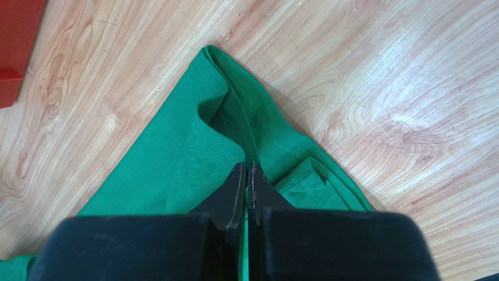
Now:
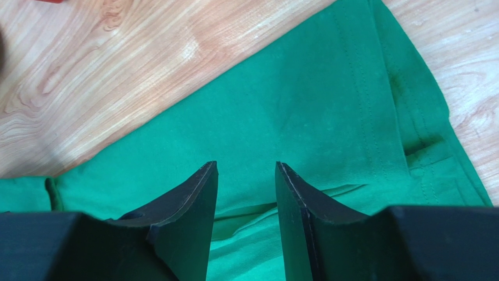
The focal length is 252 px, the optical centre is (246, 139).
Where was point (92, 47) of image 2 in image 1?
[45, 133]
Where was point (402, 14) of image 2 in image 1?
[247, 61]
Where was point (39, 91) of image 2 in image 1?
[18, 176]
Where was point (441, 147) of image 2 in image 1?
[305, 165]
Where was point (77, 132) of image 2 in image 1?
[54, 203]
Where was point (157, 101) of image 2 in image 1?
[102, 166]
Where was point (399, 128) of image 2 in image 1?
[270, 154]
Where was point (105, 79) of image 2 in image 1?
[61, 156]
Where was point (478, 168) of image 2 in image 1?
[350, 171]
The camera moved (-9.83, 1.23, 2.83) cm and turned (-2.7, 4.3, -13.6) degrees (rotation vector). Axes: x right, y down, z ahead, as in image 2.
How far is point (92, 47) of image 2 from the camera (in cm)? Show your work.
Match in image 1: (45, 133)
Lens distortion: small
Without the rotation = (45, 133) rotated by (2.7, -4.3, 13.6) degrees = (20, 67)
Disparity in x = 20 - 92 = -72 px
Pixels from centre = 20 - 246 = -226 px
Depth = (focal length * move right - pixels from centre * move ahead) / disparity = (252 * (-9.83) - (-226) * 2.83) / (-72) = (-2477.16 - (-639.58)) / (-72) = -1837.58 / (-72) = 25.5 cm
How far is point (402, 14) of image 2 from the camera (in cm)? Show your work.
Match in image 1: (247, 61)
Lens distortion: small
Without the rotation = (247, 61) rotated by (2.7, -4.3, 13.6) degrees = (248, 48)
Disparity in x = 248 - 402 = -154 px
Pixels from centre = 248 - 246 = 2 px
Depth = (focal length * move right - pixels from centre * move ahead) / disparity = (252 * (-9.83) - 2 * 2.83) / (-154) = (-2477.16 - 5.66) / (-154) = -2482.82 / (-154) = 16.1 cm
